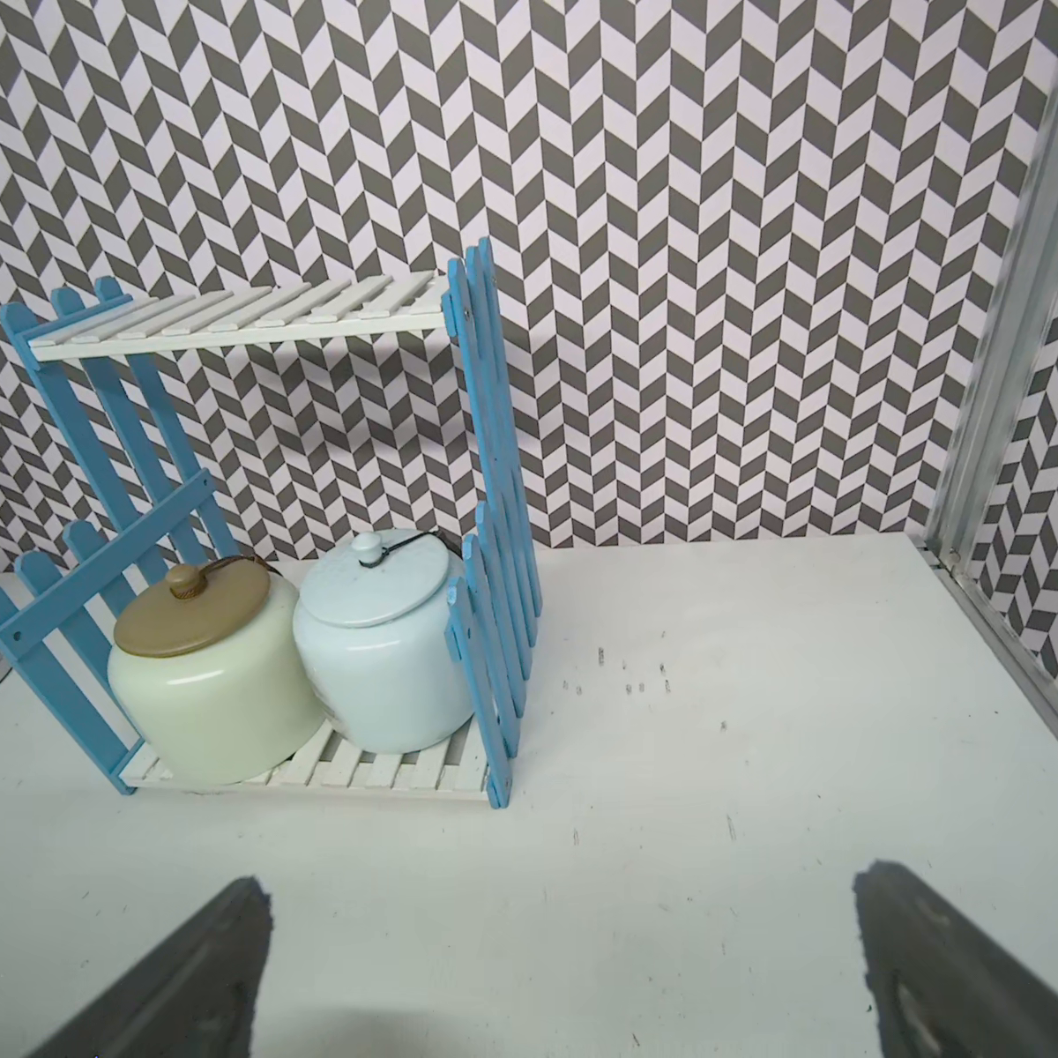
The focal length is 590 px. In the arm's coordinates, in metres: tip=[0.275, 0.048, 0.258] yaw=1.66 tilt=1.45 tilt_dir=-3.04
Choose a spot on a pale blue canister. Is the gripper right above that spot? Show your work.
Pale blue canister: at (381, 668)
Where the gripper would land: below the image
Error right in the image ≈ -0.109 m
Error up in the image ≈ 0.218 m
Image right, in the arm's axes = (cos(yaw), sin(yaw)) = (cos(1.66), sin(1.66)) = (-0.089, 0.996)
Image up, in the arm's axes = (-sin(yaw), cos(yaw)) = (-0.996, -0.089)
Move = error right × image right + error up × image up = -0.109 × (-0.089, 0.996) + 0.218 × (-0.996, -0.089) = (-0.207, -0.128) m
Target = tip + move = (0.275, 0.048) + (-0.207, -0.128) = (0.068, -0.080) m
Distance to move = √((-0.207)² + (-0.128)²) = 0.243 m
Lined up (within 0.02 m)? 0.243 ≥ 0.02, so no
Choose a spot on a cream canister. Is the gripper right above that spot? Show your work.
Cream canister: at (211, 696)
Where the gripper would land: below the image
Error right in the image ≈ -0.224 m
Error up in the image ≈ 0.218 m
Image right, in the arm's axes = (cos(yaw), sin(yaw)) = (cos(1.66), sin(1.66)) = (-0.089, 0.996)
Image up, in the arm's axes = (-sin(yaw), cos(yaw)) = (-0.996, -0.089)
Move = error right × image right + error up × image up = -0.224 × (-0.089, 0.996) + 0.218 × (-0.996, -0.089) = (-0.197, -0.243) m
Target = tip + move = (0.275, 0.048) + (-0.197, -0.243) = (0.078, -0.195) m
Distance to move = √((-0.197)² + (-0.243)²) = 0.313 m
Lined up (within 0.02 m)? 0.313 ≥ 0.02, so no
